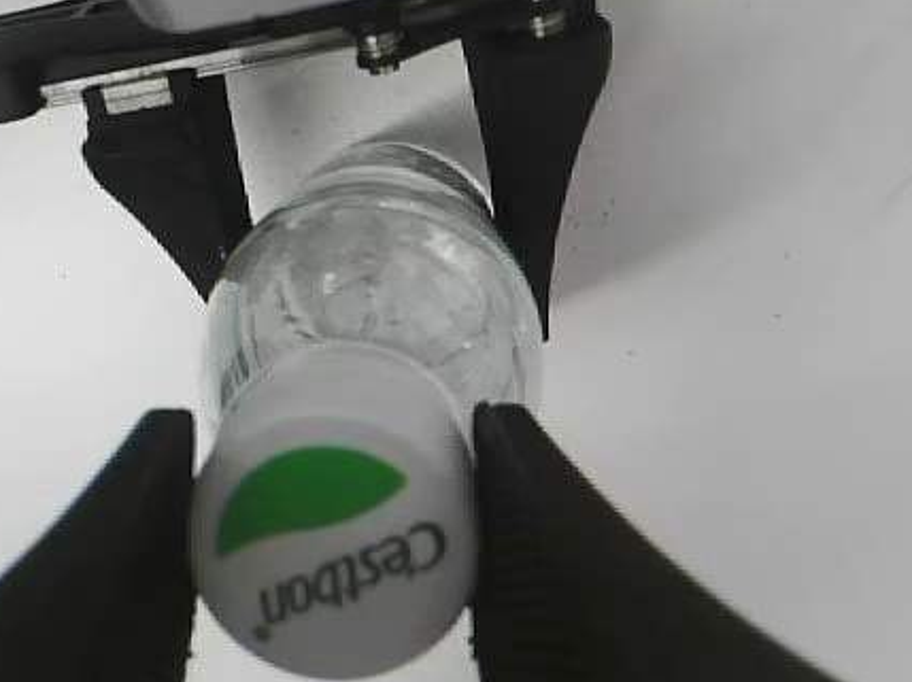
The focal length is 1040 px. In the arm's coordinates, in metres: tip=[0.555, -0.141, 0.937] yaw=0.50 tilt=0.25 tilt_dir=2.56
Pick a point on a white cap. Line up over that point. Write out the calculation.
White cap: at (332, 538)
Going straight down, the gripper lands at: (337, 493)
Offset right in the image ≈ 0.002 m
Offset up in the image ≈ 0.005 m, after correcting for the viewing angle (in raw pixels, the point is below the landing spot)
Image right, in the arm's axes = (cos(yaw), sin(yaw)) = (cos(0.50), sin(0.50)) = (0.878, 0.479)
Image up, in the arm's axes = (-sin(yaw), cos(yaw)) = (-0.479, 0.878)
Move = offset right × image right + offset up × image up = 0.002 × (0.878, 0.479) + 0.005 × (-0.479, 0.878) = (-0.001, 0.005) m
New position = tip + move = (0.555, -0.141) + (-0.001, 0.005) = (0.554, -0.136) m
Distance to move = √((-0.001)² + 0.005²) = 0.005 m
Lined up to begin with (within 0.02 m)? 0.005 < 0.02, so yes
